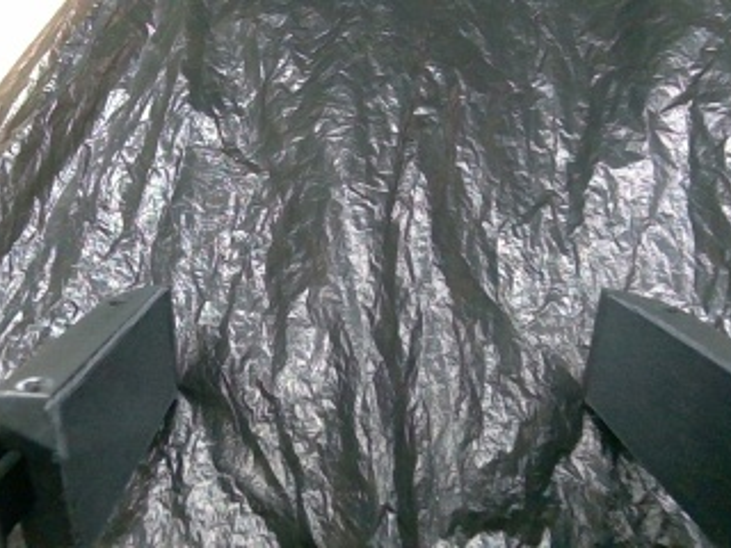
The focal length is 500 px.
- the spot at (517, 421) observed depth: 11.5cm
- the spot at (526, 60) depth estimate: 17.0cm
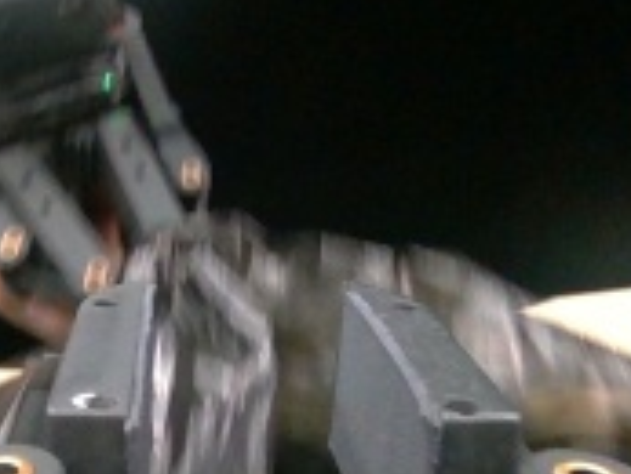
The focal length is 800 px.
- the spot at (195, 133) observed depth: 123.5cm
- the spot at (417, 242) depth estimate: 142.6cm
